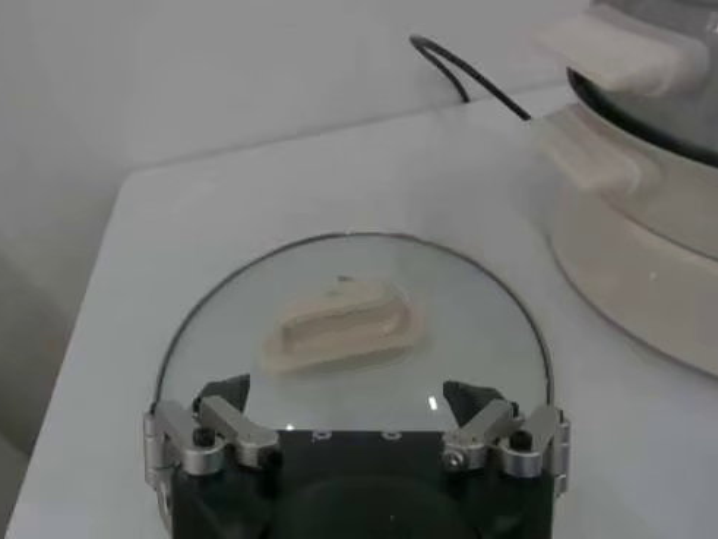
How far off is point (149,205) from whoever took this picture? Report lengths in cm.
The camera is 52.7 cm from point (149,205).

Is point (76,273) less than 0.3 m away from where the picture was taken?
no

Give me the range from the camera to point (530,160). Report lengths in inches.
Around 20.1 in.

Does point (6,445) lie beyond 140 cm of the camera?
no

